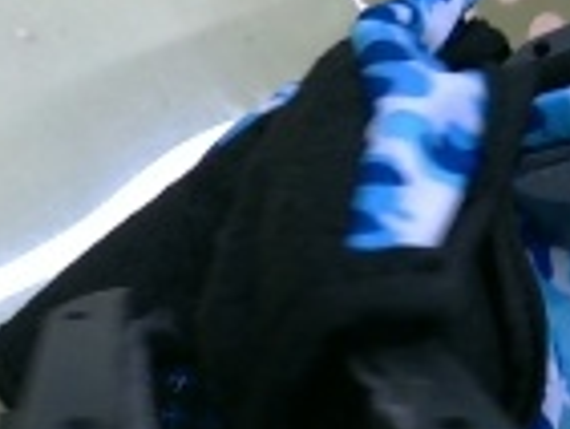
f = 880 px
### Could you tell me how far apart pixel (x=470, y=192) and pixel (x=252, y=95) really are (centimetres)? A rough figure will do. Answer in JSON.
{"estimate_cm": 11}

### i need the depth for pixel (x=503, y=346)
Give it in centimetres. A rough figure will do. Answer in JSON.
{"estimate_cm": 10}

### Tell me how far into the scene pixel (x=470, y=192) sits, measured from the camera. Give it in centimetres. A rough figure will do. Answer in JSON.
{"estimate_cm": 11}

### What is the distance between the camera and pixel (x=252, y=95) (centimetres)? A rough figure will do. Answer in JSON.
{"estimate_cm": 22}

